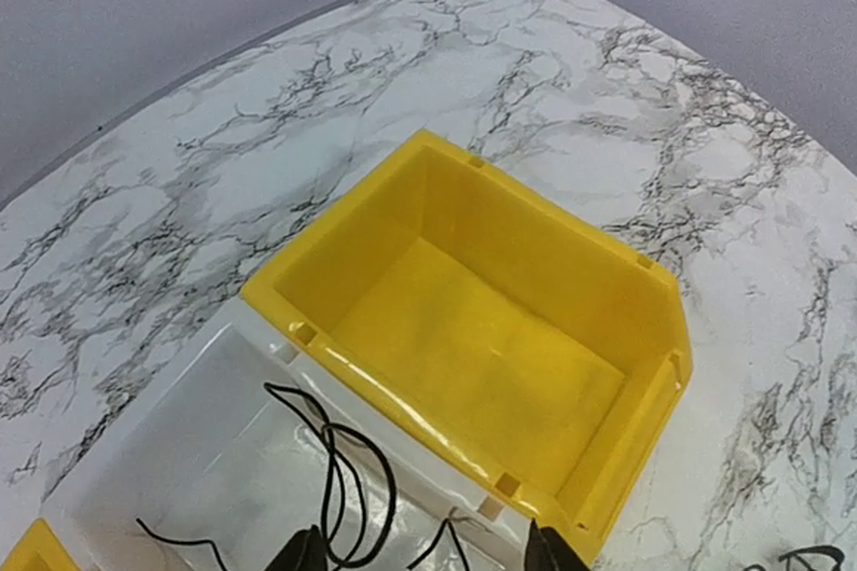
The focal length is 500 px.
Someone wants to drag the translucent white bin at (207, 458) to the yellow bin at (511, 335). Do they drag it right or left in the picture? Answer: Right
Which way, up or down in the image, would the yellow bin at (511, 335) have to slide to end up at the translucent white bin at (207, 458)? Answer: Down
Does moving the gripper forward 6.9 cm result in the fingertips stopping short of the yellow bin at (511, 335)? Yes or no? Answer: Yes
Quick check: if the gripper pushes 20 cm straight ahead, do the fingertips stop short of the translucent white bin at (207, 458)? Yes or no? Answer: No
